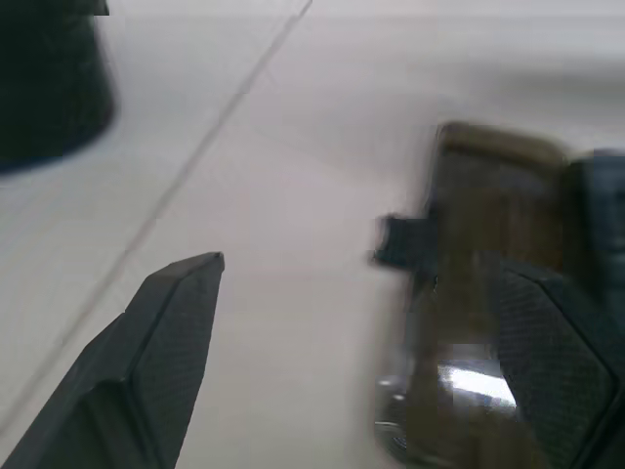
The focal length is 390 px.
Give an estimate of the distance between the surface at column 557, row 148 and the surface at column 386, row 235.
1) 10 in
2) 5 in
2

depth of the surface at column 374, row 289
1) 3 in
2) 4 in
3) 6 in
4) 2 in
3

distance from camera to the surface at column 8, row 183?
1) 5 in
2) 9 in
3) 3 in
2

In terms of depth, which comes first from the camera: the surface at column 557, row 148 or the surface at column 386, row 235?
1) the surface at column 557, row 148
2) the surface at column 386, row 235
2

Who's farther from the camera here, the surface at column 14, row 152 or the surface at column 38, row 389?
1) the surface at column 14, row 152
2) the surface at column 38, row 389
1

